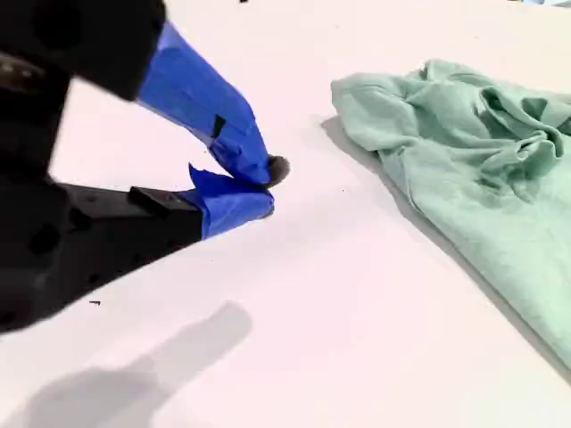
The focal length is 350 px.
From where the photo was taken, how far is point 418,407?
0.345 feet

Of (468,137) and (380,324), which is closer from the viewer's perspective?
(380,324)

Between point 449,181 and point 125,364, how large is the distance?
164mm

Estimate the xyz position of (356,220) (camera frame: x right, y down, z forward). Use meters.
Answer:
(0.033, 0.001, 0.172)

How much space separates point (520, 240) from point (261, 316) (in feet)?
0.356

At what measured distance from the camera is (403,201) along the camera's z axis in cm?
17.7

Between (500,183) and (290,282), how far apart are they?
111 millimetres

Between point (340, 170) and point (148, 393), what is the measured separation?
0.146 metres

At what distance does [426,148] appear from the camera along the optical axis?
190mm

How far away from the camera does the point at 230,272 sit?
0.521ft

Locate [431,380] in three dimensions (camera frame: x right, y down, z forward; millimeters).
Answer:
(45, 51, 111)

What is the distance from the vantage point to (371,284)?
0.142 m

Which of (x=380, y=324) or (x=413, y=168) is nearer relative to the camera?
(x=380, y=324)

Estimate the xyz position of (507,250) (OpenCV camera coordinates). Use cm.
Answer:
(8.6, 1.2, 13.7)

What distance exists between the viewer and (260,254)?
0.539ft

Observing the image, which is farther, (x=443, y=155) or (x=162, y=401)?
(x=443, y=155)

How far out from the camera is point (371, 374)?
11.5cm

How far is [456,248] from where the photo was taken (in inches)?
5.86

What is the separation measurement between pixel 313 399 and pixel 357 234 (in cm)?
7.7

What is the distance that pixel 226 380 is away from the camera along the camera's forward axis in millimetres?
122

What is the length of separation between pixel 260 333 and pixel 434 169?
11.9 cm
